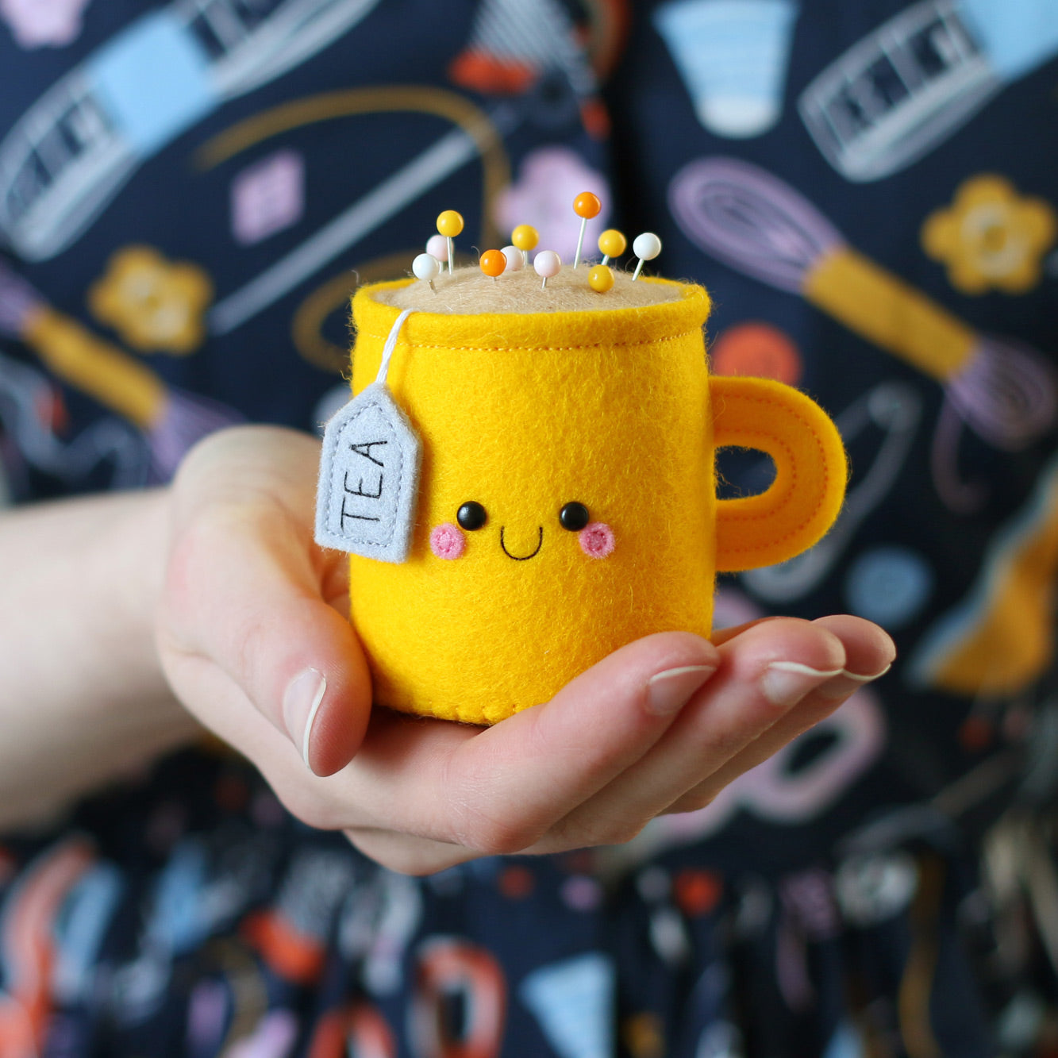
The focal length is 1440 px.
the sewing pin at (585, 213) z-depth	26.1 centimetres
estimated depth of the grey felt tea bag tag	25.8 centimetres
range to the spot at (532, 420)	25.2 centimetres
the spot at (507, 533) distance from viewpoint	25.6 centimetres
true distance the sewing pin at (585, 213) to the grey felt tea bag tag at (371, 473)	6.1 centimetres
measured depth of the spot at (686, 523)	26.7 centimetres
